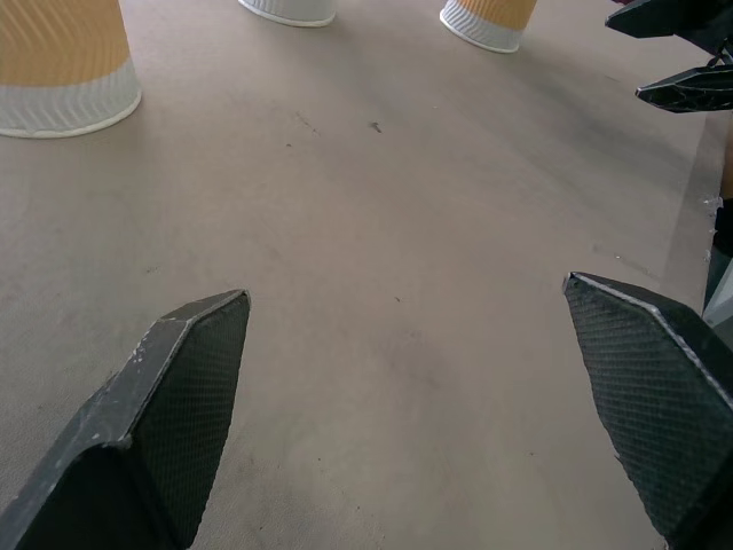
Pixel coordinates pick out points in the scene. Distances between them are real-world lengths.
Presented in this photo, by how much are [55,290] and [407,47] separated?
27.0 centimetres

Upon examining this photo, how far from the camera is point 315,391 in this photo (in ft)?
0.424

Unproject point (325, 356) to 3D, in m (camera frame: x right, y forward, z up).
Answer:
(-0.012, 0.137, -0.024)

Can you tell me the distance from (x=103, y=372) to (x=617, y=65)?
1.607 ft

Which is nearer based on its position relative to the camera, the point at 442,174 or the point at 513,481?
the point at 513,481

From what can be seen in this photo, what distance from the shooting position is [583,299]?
92 millimetres

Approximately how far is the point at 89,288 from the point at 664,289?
241mm

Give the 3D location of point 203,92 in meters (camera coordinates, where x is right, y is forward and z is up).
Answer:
(-0.075, 0.205, 0.085)

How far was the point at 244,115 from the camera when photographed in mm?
203

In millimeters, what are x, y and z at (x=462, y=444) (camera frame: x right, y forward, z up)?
(28, 133, -49)

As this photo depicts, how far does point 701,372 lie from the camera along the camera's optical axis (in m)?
0.060

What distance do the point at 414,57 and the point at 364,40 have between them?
3.5 centimetres

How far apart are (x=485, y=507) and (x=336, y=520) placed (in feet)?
0.138

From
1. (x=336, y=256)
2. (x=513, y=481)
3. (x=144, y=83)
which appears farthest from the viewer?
(x=144, y=83)

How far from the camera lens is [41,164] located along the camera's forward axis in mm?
151

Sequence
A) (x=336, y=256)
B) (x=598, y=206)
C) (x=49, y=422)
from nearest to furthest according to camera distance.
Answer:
(x=49, y=422) → (x=336, y=256) → (x=598, y=206)

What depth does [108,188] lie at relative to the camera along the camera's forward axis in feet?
0.503

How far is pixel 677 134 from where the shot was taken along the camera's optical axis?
35.8 centimetres

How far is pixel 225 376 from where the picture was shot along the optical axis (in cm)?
8.8

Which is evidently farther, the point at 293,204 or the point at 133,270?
the point at 293,204

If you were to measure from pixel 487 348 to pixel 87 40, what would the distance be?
174mm

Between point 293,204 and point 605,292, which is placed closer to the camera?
point 605,292

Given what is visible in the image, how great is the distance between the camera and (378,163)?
210 mm
